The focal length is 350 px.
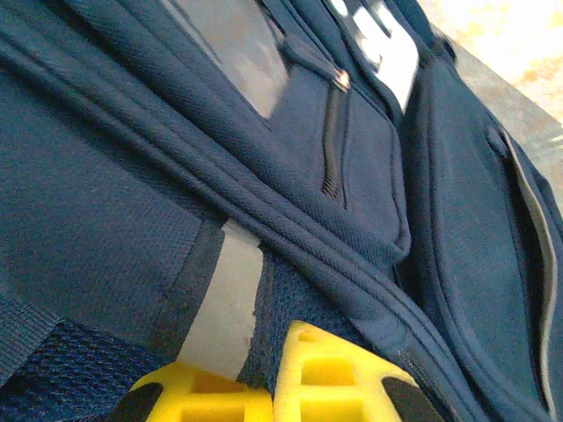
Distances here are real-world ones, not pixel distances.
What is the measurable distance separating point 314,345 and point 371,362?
0.013 m

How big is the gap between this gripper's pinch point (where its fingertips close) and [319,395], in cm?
3.5

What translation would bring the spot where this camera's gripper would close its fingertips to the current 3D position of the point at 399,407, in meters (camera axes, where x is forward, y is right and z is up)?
(-0.039, 0.018, 0.004)

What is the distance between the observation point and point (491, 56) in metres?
0.467

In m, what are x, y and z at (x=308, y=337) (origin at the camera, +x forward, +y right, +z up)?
(0.080, 0.007, -0.029)

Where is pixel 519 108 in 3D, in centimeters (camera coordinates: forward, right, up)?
(50.4, 35.6, 15.2)

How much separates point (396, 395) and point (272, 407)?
0.068 ft

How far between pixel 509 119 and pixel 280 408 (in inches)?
21.72

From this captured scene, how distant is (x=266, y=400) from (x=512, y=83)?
0.619m

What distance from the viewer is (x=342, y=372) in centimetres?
7.1

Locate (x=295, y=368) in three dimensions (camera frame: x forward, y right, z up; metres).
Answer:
(0.067, 0.003, -0.030)

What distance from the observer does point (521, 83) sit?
1.680 feet

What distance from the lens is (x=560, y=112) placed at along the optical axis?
0.575m

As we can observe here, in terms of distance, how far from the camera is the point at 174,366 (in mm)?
69

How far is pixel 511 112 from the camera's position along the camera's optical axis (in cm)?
48.2

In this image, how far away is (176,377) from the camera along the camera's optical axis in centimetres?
6.4

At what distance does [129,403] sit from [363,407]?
0.128 ft

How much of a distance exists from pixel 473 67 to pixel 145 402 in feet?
1.746

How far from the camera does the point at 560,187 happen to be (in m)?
0.511

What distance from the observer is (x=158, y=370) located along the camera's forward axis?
0.221 ft
